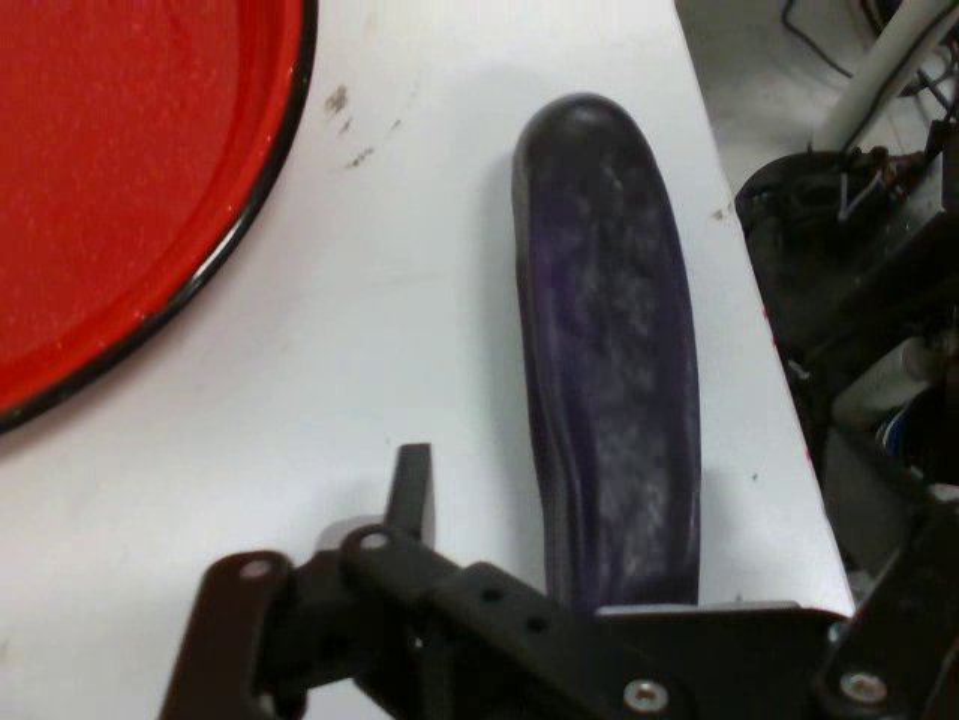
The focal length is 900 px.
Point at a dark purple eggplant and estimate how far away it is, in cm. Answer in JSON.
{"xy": [615, 375], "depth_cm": 22.6}
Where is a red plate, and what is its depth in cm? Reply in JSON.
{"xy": [90, 225], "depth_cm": 25.9}
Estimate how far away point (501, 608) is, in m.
0.112
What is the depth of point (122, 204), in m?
0.261
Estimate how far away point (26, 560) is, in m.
0.239
